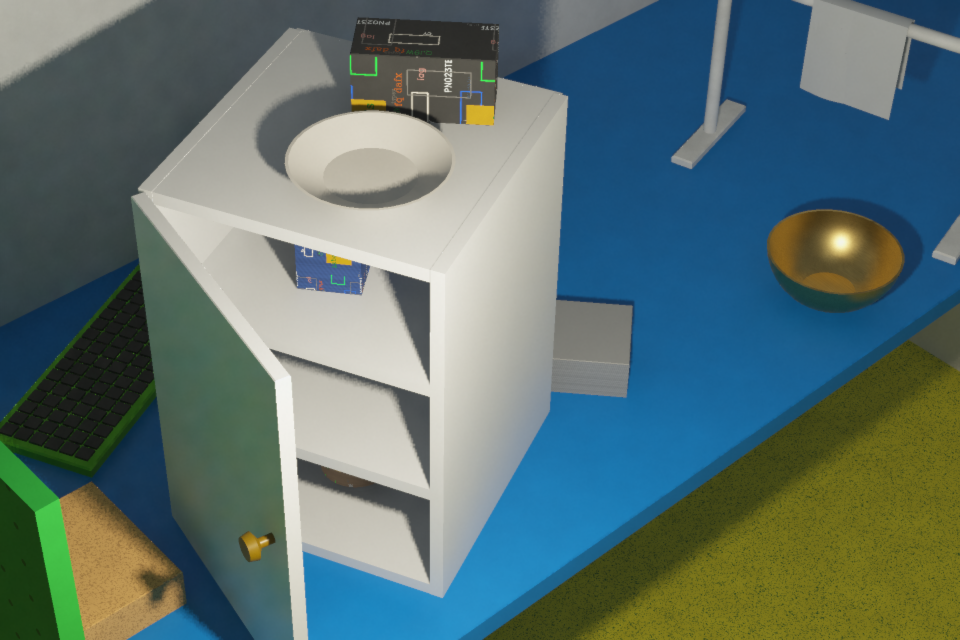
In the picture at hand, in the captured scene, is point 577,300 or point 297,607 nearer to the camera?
point 297,607

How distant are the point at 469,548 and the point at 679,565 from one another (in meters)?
0.995

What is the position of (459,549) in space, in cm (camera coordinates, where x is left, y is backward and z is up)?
(2.1, -189.1, -23.2)

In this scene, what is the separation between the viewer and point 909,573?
2855mm

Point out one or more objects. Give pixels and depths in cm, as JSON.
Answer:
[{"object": "plate", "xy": [370, 160], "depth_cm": 172.5}, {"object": "bowl", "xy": [834, 259], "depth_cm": 228.8}]

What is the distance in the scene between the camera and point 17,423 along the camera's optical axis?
2038mm

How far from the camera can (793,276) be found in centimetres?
226.8

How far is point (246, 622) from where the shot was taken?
6.027 ft

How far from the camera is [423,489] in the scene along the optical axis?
5.878 feet

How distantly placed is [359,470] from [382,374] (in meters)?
0.138

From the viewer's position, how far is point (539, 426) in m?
2.067

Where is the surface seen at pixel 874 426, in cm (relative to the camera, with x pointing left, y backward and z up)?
(-65.4, -310.0, -17.7)

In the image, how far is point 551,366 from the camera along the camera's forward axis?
2.045 metres

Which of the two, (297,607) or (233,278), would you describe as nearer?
(297,607)

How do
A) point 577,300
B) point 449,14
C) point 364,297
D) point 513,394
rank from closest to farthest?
1. point 364,297
2. point 513,394
3. point 577,300
4. point 449,14

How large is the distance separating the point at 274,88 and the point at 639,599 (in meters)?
1.258

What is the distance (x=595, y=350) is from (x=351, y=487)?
323 mm

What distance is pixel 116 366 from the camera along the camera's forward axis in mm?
2110
